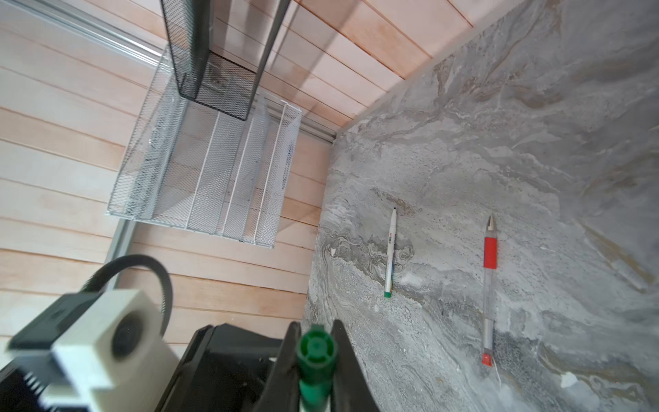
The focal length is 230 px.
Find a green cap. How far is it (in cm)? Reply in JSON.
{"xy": [316, 349], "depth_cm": 7.0}
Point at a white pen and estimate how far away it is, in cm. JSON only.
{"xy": [392, 225], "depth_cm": 37.0}
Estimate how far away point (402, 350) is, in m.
0.306
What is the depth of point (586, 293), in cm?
17.6
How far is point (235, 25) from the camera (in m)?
0.451
